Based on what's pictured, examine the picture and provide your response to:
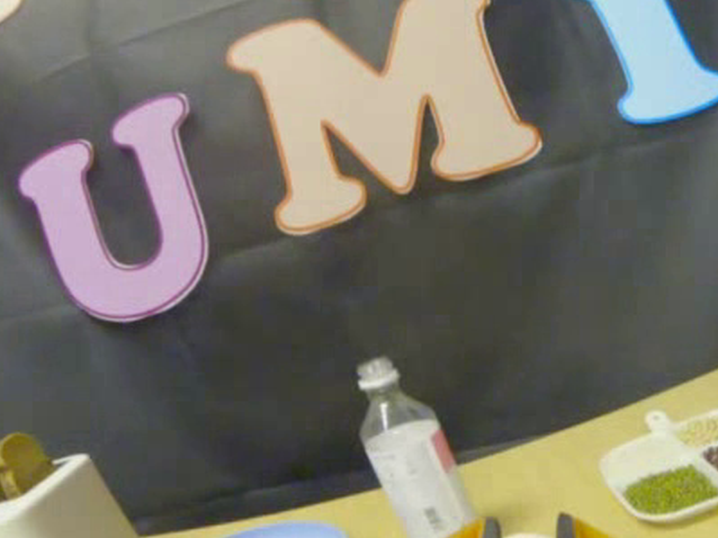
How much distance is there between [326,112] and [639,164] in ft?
1.39

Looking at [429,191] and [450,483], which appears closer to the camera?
[450,483]

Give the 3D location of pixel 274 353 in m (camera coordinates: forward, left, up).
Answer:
(0.787, 0.118, -0.127)

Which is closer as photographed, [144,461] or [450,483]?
[450,483]

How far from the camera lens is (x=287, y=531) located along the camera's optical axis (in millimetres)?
535

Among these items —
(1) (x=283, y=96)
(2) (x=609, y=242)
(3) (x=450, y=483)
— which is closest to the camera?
(3) (x=450, y=483)

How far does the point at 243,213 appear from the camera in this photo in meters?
0.79

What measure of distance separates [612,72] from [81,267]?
82.3 centimetres

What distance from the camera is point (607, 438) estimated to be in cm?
54.9

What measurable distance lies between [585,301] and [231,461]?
56.2 centimetres

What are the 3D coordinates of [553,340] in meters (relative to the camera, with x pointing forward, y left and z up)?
(0.723, -0.248, -0.107)

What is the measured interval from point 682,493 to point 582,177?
49.3cm

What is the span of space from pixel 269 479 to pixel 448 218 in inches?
19.28

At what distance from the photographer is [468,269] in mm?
745

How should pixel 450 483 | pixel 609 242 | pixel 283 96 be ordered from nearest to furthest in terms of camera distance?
pixel 450 483
pixel 609 242
pixel 283 96

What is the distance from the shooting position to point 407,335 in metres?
0.76

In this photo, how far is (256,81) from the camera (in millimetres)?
784

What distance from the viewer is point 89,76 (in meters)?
0.82

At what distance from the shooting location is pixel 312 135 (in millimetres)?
771

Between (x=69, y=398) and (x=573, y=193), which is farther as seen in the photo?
(x=69, y=398)

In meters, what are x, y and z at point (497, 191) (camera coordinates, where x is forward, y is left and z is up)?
(0.736, -0.174, 0.115)

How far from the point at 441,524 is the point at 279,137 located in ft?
1.93

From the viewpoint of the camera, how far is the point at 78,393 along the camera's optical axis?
0.83 metres
